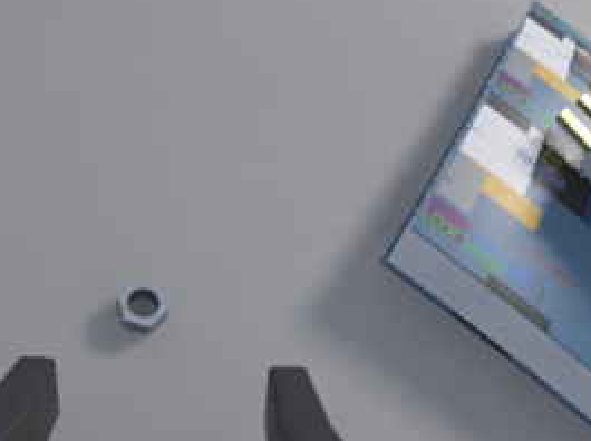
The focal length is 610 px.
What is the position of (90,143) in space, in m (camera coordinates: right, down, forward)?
(-0.068, -0.027, 0.195)

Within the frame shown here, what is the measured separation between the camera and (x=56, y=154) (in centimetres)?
18.9

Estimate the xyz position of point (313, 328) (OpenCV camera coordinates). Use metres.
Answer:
(0.006, 0.032, 0.183)

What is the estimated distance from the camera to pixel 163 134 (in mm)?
206

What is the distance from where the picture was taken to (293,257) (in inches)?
7.65

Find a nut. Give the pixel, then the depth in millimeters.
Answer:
(148, 295), 170 millimeters

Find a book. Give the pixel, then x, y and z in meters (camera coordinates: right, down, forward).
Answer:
(560, 250), at (0.092, 0.008, 0.200)

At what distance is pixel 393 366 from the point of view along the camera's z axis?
0.184 meters

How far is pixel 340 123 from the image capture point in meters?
0.232

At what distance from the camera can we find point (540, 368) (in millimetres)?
195

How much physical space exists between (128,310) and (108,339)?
0.035 ft

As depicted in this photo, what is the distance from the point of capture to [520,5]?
33.3cm

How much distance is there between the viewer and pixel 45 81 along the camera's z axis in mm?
205
